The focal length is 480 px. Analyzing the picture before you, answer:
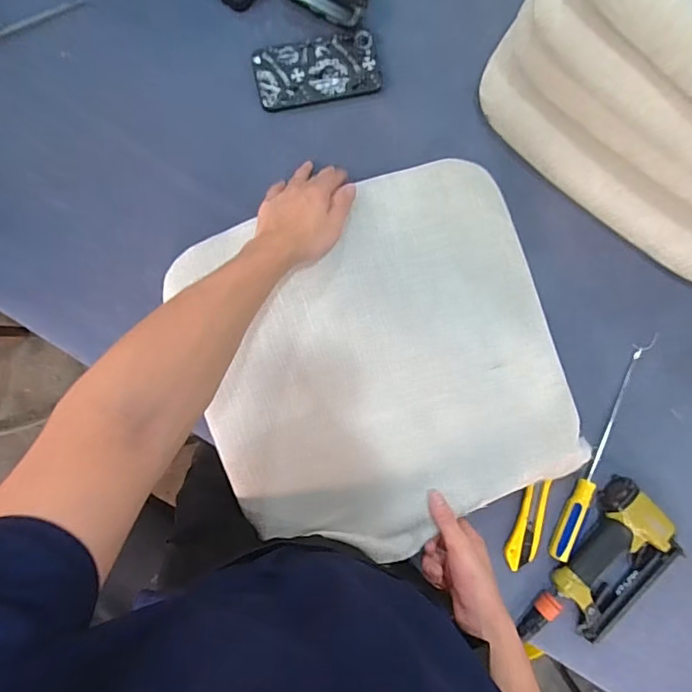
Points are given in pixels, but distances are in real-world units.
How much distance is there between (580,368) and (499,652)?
0.381 m

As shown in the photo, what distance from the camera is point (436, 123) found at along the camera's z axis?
63.8 centimetres

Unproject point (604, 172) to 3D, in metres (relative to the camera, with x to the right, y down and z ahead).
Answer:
(0.325, -0.218, 0.601)

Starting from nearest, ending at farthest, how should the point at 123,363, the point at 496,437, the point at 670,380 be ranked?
the point at 123,363 → the point at 496,437 → the point at 670,380

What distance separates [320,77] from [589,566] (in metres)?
0.755

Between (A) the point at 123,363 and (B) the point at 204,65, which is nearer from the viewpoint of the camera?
(A) the point at 123,363

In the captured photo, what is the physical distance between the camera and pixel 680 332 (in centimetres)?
67.1

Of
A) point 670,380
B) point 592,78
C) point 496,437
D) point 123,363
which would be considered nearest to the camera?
point 123,363

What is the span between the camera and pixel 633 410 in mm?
676

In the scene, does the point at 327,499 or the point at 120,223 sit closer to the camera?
the point at 327,499

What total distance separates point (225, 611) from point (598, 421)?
0.582m

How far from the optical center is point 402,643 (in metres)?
0.315

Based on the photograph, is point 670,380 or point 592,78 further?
point 670,380

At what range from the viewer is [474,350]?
1.943 feet

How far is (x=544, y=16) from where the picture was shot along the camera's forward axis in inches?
19.01

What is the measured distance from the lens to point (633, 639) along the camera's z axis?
68.7 cm

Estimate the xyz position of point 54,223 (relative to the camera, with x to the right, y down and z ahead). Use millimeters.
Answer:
(-377, -159, 621)

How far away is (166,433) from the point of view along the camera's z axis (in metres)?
0.316

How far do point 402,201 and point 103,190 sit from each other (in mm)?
390

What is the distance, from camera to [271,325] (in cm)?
56.9

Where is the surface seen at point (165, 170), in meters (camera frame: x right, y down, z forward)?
(-0.240, -0.233, 0.637)

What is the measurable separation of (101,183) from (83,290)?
14.2 cm

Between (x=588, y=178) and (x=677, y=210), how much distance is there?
0.112m
